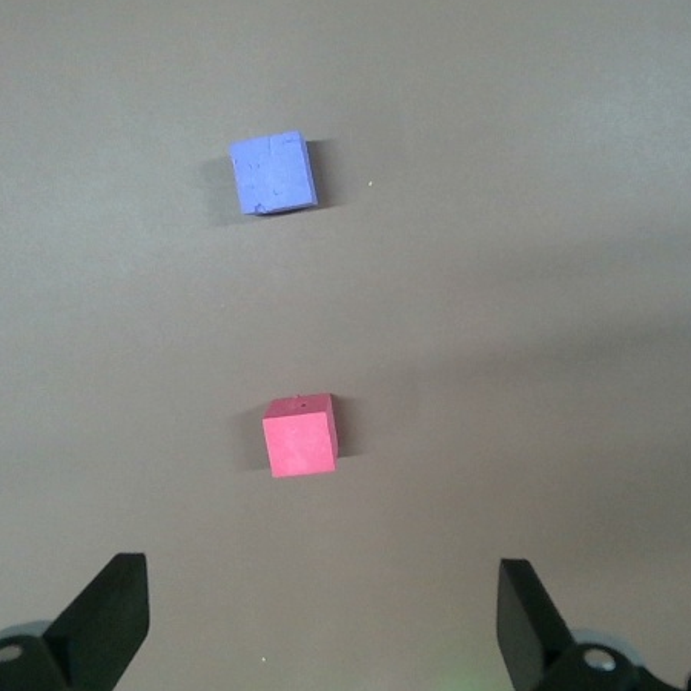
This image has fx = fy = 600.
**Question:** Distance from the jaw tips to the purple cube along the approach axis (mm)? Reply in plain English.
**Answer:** It's 352 millimetres.

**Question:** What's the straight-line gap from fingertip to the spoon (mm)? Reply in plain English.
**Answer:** I can't see the spoon here.

